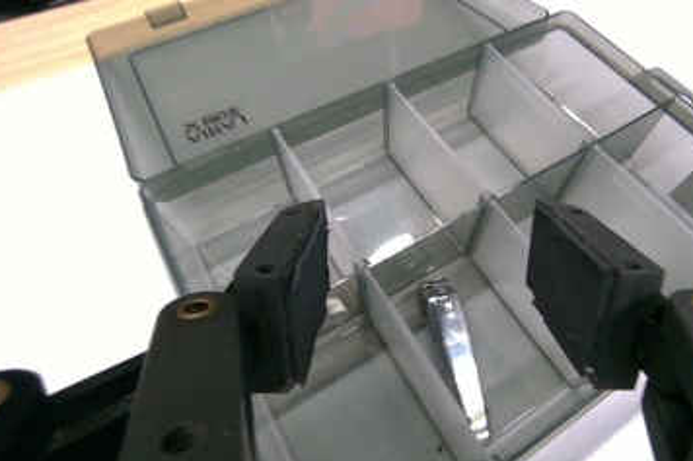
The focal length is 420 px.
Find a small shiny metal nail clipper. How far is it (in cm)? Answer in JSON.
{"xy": [456, 353], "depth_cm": 15.0}
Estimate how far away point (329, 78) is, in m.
0.225
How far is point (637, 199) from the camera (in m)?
0.148
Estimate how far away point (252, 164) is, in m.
0.160
